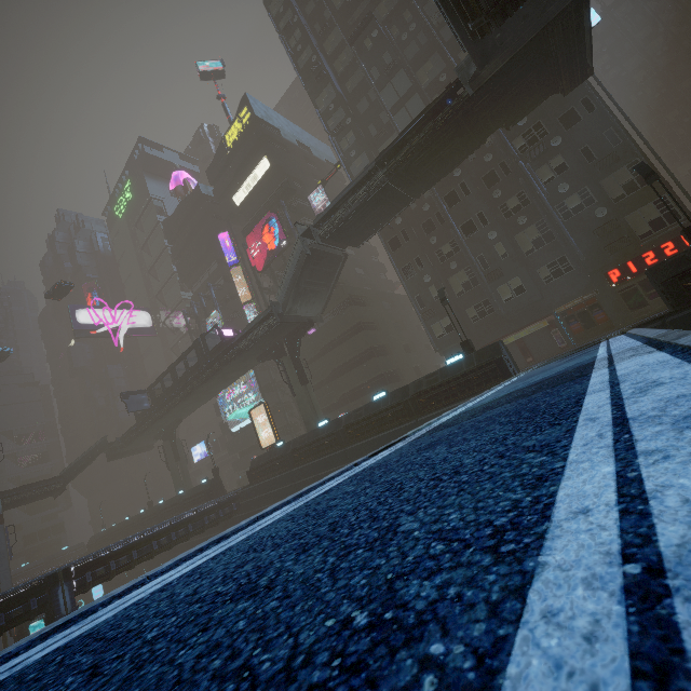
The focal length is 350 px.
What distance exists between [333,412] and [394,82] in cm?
3230

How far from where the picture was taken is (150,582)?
2.90 m

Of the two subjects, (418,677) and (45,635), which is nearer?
(418,677)

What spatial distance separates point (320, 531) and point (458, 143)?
2462 cm

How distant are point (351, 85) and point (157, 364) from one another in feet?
202

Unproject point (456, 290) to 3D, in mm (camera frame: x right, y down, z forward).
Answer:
(9589, -4725, 29938)

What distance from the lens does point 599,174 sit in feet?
77.6

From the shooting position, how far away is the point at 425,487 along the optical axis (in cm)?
212

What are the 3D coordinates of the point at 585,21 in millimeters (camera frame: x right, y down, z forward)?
(11397, -15392, 16391)

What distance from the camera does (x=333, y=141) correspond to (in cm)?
3528

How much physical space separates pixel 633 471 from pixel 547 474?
0.35 meters

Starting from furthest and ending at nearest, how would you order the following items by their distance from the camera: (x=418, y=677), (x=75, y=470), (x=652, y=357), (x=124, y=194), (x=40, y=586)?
(x=124, y=194) > (x=75, y=470) > (x=40, y=586) > (x=652, y=357) > (x=418, y=677)

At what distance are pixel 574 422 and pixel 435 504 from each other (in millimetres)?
1132

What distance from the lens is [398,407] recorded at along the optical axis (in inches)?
842

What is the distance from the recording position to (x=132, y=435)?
151ft

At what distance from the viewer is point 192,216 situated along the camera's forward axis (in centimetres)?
5484

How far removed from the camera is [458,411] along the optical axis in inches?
318

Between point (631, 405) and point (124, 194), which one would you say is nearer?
point (631, 405)

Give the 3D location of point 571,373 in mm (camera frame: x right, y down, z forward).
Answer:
(3695, 450, 5645)

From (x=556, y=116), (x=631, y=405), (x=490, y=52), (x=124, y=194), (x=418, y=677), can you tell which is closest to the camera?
(x=418, y=677)

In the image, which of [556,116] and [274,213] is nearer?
[556,116]

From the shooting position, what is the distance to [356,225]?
997 inches

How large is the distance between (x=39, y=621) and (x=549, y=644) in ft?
126
